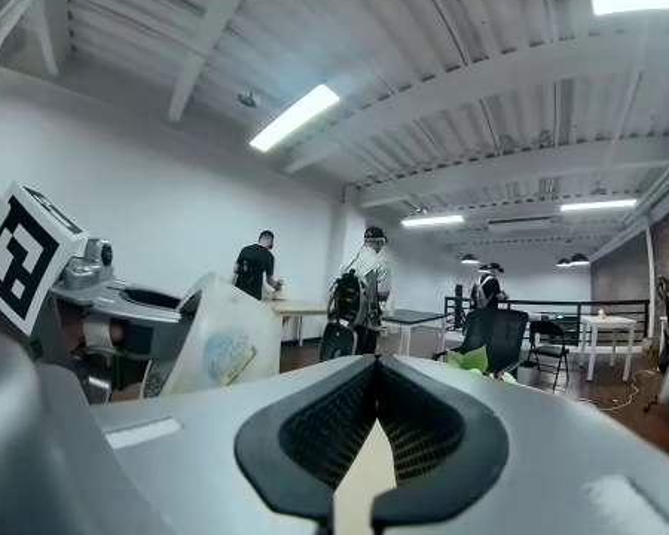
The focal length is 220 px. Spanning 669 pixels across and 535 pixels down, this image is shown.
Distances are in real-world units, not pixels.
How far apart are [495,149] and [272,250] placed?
3.401 metres

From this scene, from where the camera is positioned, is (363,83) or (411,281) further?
(411,281)

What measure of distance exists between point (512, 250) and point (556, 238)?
1006 millimetres

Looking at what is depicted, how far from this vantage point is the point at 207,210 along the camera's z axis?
2.645 m

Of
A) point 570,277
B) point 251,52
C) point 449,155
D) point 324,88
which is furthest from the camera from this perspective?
point 570,277

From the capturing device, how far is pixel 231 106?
7.330ft

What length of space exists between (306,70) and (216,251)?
2293mm

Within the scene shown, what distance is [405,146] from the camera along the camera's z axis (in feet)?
8.543

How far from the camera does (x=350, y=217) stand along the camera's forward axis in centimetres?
401.9

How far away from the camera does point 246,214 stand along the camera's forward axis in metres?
2.988

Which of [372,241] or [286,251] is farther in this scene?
[286,251]

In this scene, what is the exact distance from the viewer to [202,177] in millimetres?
2550

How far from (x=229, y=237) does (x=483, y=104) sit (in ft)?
10.974

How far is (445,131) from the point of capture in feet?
6.960

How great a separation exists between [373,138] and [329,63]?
1208mm

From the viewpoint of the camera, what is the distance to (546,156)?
1.750 metres

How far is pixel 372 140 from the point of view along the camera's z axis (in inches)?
103.07

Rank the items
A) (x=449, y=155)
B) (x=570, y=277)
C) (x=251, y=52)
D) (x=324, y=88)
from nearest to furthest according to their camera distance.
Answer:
1. (x=324, y=88)
2. (x=251, y=52)
3. (x=449, y=155)
4. (x=570, y=277)

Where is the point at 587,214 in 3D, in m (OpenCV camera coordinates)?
(4.825, -0.919, 2.529)

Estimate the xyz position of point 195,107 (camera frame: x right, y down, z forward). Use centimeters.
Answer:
(-184.1, -191.4, 226.1)

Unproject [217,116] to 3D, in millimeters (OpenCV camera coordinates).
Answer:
(-1598, -1884, 2450)

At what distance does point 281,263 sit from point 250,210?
0.895m

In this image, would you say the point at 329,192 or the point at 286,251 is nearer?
the point at 286,251
